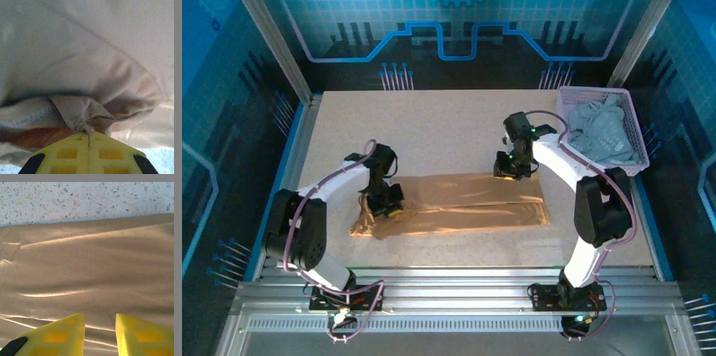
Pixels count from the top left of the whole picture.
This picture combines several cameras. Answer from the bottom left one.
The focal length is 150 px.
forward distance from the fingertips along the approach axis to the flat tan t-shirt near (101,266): 8 centimetres
